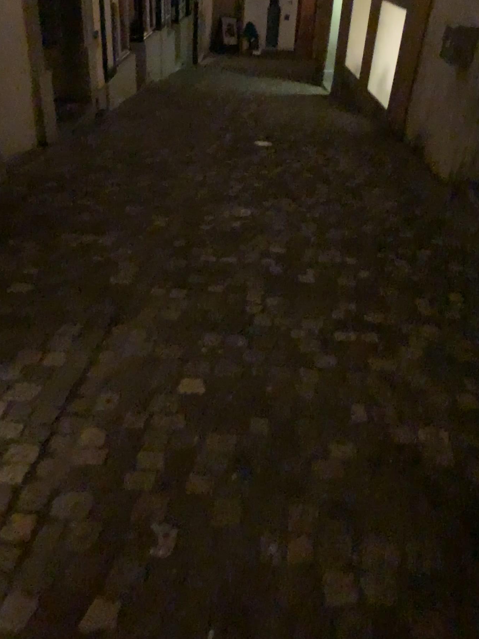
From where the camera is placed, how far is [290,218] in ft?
12.3

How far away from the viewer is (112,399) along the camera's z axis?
1960 mm

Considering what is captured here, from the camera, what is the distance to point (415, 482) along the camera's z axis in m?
1.68

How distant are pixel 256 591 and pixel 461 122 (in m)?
4.18

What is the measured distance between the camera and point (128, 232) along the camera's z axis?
3338 millimetres

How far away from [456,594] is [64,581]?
0.93 m

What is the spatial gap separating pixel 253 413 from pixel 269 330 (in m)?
0.58

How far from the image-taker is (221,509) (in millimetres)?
1550

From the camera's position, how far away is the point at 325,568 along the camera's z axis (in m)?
1.40

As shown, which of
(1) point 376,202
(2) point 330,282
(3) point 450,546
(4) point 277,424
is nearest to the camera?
(3) point 450,546

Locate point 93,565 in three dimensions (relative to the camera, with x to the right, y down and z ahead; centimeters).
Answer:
(-36, 60, 139)

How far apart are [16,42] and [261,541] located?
4077 millimetres

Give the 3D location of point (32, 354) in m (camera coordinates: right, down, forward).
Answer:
(-0.79, 0.13, 2.16)

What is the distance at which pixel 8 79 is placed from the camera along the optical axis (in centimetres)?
396

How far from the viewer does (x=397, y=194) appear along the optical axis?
4409 mm

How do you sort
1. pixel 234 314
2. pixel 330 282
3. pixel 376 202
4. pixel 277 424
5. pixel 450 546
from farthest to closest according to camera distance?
pixel 376 202 > pixel 330 282 > pixel 234 314 > pixel 277 424 > pixel 450 546

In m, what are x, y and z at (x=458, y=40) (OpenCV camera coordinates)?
(1.71, -2.18, 4.40)

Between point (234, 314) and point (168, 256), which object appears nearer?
point (234, 314)

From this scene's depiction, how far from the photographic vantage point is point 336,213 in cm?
393

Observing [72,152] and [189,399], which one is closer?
[189,399]

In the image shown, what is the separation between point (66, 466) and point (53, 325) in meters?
0.84

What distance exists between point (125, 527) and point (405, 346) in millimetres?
1393

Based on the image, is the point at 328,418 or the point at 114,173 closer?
the point at 328,418
